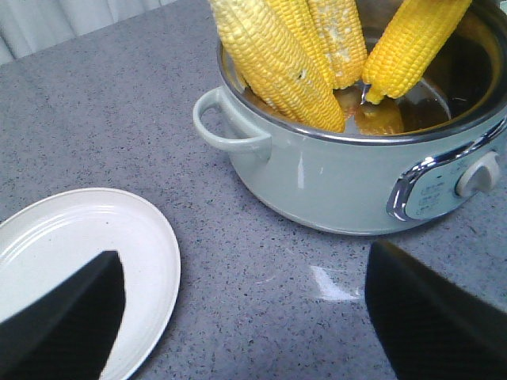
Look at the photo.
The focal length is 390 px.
From the camera's viewpoint, is the gripper to the left of the plate at (x=53, y=237)? Reply YES or NO.
Answer:
NO
The corn stays where it is. Does the plate at (x=53, y=237) need to be moved left or right to reach it?
Answer:
right
To be placed on the corn, does the plate at (x=53, y=237) have to go down or up in the frame?
Answer:
up
